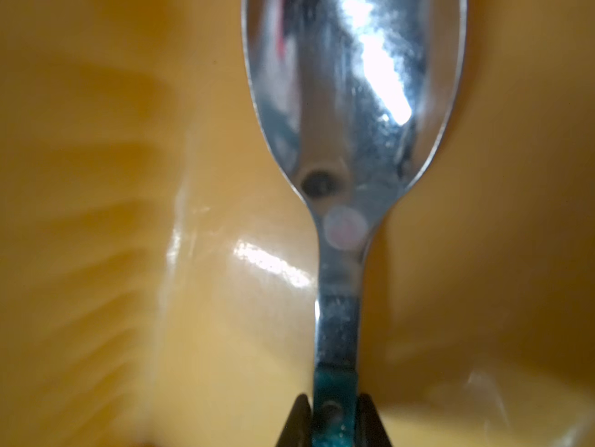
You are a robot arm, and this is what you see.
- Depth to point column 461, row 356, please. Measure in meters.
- Estimated at 0.081 m.
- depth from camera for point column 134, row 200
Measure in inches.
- Depth: 3.4 in.
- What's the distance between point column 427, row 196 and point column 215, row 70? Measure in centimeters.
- Around 6.0 cm.
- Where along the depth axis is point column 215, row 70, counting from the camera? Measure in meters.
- Roughly 0.080 m.
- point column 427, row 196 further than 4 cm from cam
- Yep.
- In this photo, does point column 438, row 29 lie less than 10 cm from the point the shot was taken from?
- Yep.
